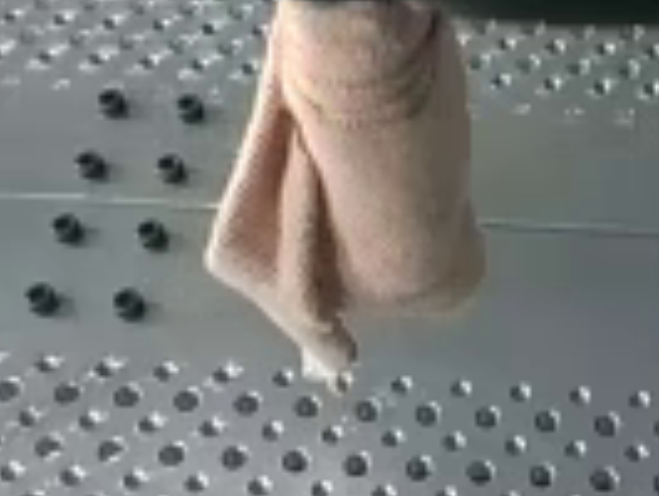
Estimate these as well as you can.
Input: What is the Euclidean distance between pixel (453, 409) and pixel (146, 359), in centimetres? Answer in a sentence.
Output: As the crow flies, pixel (453, 409) to pixel (146, 359) is 10.7 cm.
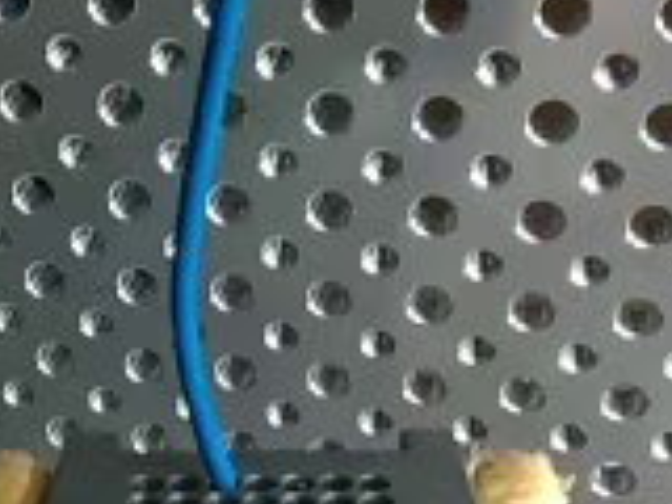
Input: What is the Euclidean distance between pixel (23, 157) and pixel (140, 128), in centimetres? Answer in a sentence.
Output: As the crow flies, pixel (23, 157) to pixel (140, 128) is 2.6 cm.
